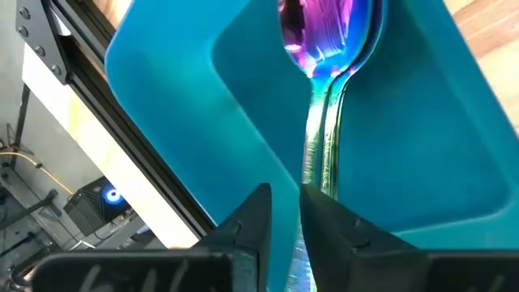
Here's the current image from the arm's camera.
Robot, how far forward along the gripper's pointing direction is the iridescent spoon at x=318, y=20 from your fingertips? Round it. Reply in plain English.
The fingertips would draw level with the iridescent spoon at x=318, y=20 after a forward move of 2 cm.

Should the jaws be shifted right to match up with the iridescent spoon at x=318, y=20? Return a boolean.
true

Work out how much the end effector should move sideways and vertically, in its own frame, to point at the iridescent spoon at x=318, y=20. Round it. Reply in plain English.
The alignment correction needed for the iridescent spoon at x=318, y=20 in the tool frame is 1 cm right and 7 cm up.

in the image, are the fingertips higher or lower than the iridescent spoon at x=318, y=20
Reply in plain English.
The fingertips are lower in the image.

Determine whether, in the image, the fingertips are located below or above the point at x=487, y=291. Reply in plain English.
The fingertips appear above the point at x=487, y=291 in the image.

